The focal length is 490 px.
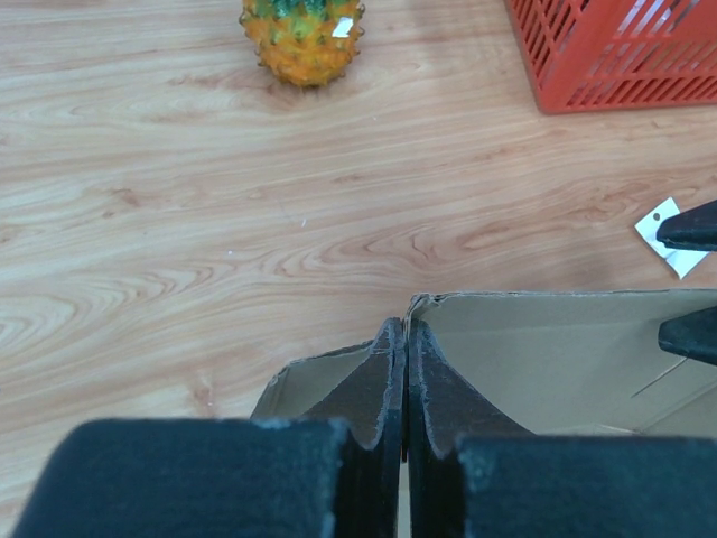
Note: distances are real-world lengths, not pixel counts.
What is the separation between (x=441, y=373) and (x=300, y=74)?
0.382 m

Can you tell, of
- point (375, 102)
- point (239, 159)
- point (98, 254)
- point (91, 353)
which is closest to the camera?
point (91, 353)

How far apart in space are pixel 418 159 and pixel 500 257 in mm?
117

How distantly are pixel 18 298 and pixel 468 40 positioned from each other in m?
0.463

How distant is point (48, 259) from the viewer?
0.397m

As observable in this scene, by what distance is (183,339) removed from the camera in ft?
1.249

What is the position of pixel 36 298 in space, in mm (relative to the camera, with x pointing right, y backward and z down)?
(-239, -386, 22)

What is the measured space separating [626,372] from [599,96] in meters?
0.338

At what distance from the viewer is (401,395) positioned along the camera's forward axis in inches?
3.62

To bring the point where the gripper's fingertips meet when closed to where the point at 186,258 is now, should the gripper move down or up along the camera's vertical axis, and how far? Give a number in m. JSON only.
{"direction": "up", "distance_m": 0.027}

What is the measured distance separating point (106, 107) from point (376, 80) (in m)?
0.242

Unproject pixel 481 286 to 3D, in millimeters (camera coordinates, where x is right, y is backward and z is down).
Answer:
(105, -405, 15)

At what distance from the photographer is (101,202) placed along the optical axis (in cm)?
41.6

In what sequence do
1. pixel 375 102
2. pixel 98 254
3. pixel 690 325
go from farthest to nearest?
pixel 375 102
pixel 98 254
pixel 690 325

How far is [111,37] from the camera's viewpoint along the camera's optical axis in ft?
1.547

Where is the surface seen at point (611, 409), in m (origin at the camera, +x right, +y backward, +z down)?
(0.127, -0.231, 0.071)

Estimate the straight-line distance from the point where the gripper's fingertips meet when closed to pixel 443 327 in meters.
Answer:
0.023

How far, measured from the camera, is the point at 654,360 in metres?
0.203

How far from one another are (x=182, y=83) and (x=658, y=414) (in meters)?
0.456

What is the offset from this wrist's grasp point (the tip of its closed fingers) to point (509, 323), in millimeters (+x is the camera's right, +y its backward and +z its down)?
(40, -24, 1)

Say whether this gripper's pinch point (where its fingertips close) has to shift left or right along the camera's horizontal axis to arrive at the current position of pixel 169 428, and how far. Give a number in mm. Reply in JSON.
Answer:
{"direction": "left", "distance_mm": 28}

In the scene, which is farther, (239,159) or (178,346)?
(239,159)

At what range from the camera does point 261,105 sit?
455 millimetres

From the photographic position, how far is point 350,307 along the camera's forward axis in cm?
39.4

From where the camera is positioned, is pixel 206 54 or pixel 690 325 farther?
pixel 206 54

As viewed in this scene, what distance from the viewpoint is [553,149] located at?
0.456 meters

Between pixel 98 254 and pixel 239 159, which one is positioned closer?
pixel 98 254
